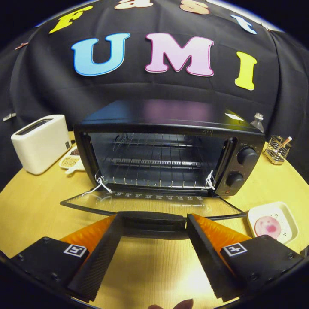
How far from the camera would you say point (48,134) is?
The camera is 369 millimeters from point (48,134).
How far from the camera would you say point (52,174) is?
The camera is 383 millimeters from point (52,174).
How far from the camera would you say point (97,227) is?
The camera is 104 millimeters from point (97,227).
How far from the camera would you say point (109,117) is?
The camera is 231 millimeters from point (109,117).
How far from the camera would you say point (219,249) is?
The camera is 66 millimeters from point (219,249).
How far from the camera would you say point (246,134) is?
The camera is 196 millimeters from point (246,134).
